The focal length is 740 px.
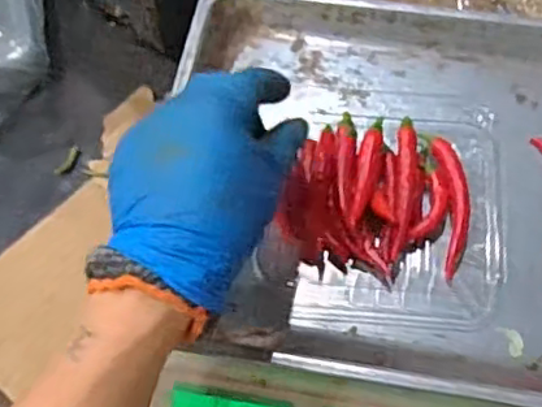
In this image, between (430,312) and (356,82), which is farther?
(356,82)

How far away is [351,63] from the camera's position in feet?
1.561

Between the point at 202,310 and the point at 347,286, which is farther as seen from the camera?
the point at 347,286

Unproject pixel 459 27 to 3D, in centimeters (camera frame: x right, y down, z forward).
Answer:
(12.0, -11.1, 47.3)

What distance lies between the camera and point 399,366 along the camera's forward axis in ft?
1.282

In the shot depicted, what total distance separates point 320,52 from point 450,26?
0.084 meters

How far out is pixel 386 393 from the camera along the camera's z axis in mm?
395

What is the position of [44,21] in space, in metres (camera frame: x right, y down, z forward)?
(-0.178, -0.143, 0.597)

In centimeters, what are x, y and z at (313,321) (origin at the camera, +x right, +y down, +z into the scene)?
(2.3, 6.4, 39.7)

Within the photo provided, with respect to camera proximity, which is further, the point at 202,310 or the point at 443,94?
the point at 443,94

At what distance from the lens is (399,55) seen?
0.478 meters

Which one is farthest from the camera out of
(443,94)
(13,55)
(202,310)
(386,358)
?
(13,55)

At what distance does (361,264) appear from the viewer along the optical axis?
1.338 feet

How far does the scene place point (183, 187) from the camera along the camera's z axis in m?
0.313

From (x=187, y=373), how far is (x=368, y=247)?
0.123 m

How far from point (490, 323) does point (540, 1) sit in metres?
0.308

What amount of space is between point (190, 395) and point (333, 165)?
0.500 ft

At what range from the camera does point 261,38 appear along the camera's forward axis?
0.483 meters

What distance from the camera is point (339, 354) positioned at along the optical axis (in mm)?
391

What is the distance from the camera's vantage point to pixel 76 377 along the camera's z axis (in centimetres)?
30.2

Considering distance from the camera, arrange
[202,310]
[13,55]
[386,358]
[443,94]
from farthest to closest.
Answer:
[13,55]
[443,94]
[386,358]
[202,310]

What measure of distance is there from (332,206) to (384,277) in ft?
0.160

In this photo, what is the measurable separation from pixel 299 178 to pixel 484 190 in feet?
0.357
